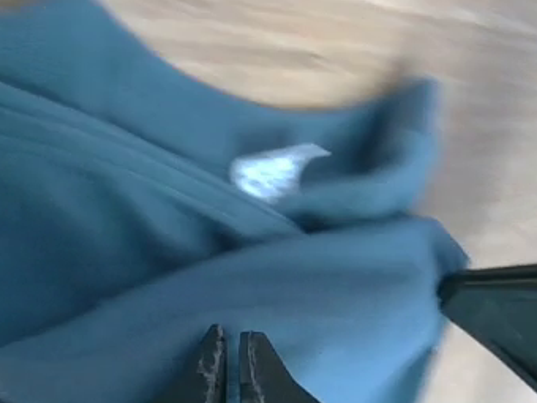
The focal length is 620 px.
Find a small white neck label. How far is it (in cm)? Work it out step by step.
Pixel: (267, 176)
Opposite edges: (276, 149), (286, 195)
Apparent size = sqrt((286 - 276)^2 + (195 - 149)^2) = 47 px
Actual size ≈ 1.5 cm
Depth = focal length * actual size / apparent size = 620 * 1.5 / 47 = 19.8 cm
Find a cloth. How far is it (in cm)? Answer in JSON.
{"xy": [84, 234], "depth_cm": 16.3}
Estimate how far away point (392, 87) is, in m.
0.237
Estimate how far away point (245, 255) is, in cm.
18.7
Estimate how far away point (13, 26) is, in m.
0.135
